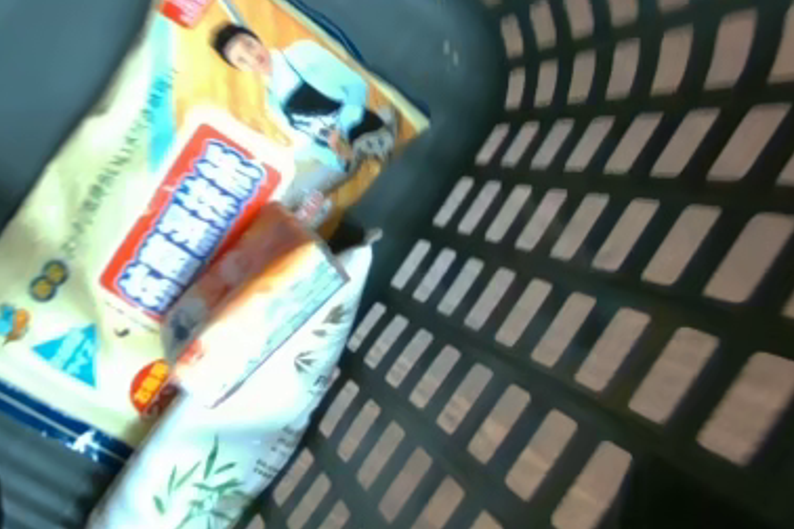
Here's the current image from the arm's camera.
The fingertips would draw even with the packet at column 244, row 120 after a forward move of 20.4cm.
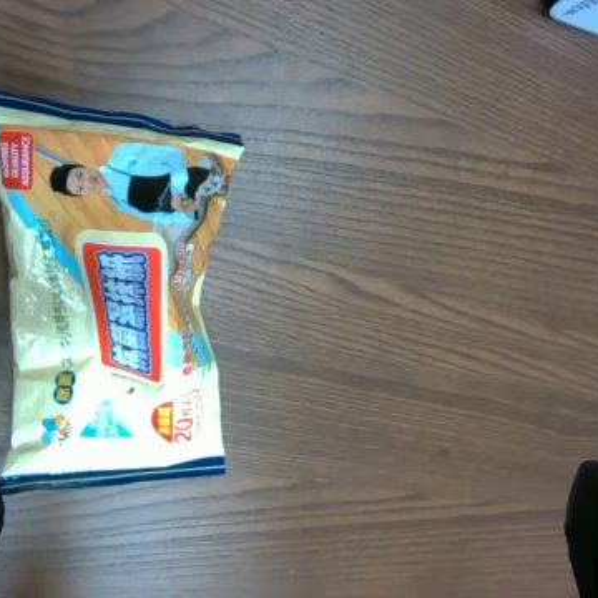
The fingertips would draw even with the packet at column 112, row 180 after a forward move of 20.7cm.
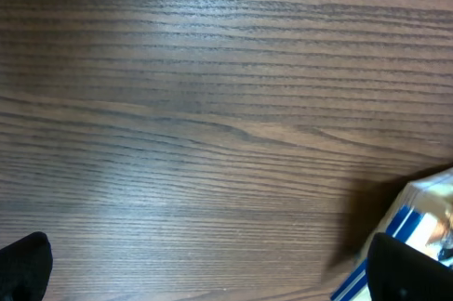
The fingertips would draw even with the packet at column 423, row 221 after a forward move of 11.1cm.
